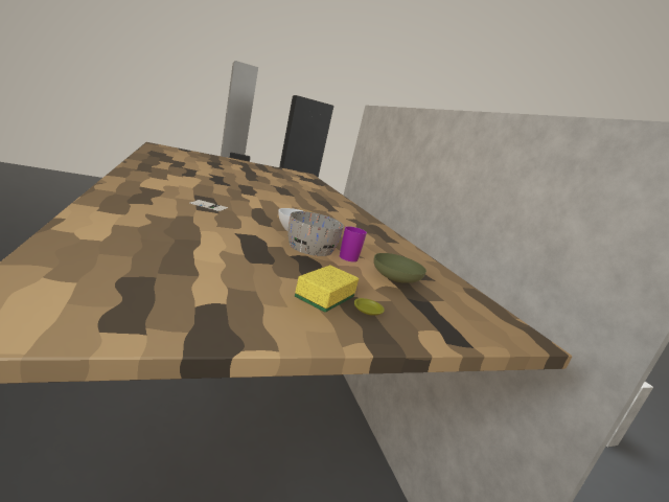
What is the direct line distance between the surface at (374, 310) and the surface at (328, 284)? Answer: 97 mm
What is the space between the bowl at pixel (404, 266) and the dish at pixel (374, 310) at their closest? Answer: 124 mm
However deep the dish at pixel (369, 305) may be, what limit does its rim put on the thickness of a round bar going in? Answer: 45 mm
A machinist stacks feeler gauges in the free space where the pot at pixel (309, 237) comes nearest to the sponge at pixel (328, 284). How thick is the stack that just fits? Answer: 130 mm
